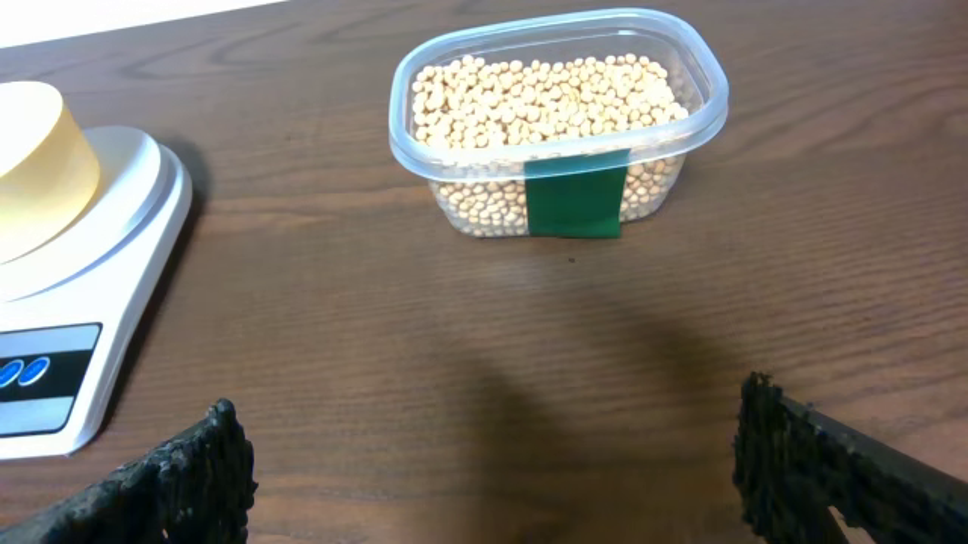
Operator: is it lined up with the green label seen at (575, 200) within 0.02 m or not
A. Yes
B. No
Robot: B
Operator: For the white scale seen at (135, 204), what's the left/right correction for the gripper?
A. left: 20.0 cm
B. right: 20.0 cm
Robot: A
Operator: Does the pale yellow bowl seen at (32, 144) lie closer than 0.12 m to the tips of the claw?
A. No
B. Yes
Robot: A
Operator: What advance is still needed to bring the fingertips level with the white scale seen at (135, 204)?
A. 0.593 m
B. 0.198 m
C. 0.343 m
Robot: B
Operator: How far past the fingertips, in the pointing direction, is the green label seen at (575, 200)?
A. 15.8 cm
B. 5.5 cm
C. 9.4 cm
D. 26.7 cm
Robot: A
